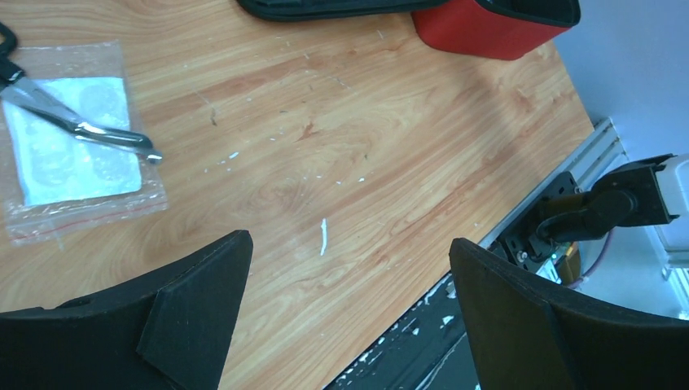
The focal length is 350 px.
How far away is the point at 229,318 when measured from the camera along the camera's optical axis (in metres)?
0.125

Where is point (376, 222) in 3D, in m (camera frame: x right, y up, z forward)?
(0.033, -0.028, 0.355)

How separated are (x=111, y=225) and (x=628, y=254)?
28.67 inches

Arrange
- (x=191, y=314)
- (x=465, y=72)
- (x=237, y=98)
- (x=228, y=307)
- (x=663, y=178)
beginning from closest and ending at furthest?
(x=191, y=314) → (x=228, y=307) → (x=237, y=98) → (x=663, y=178) → (x=465, y=72)

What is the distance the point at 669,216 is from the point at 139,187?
48.4cm

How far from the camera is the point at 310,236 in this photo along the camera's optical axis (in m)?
0.319

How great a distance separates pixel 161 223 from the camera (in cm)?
26.4

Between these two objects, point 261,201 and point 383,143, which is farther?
point 383,143

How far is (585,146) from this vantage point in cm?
58.1

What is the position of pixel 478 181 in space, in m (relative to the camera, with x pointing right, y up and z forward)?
(0.168, 0.016, 0.437)

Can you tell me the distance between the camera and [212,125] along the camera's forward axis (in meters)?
0.295

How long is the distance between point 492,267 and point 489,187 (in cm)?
37.0

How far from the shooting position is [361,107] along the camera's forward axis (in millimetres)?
372

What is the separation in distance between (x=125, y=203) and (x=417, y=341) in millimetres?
289

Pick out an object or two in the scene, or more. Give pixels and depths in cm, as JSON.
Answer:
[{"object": "zip bag", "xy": [72, 154], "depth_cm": 24.1}]

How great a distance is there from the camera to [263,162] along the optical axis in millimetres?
311

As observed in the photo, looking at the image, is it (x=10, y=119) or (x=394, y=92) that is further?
(x=394, y=92)

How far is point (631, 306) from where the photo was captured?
552 mm
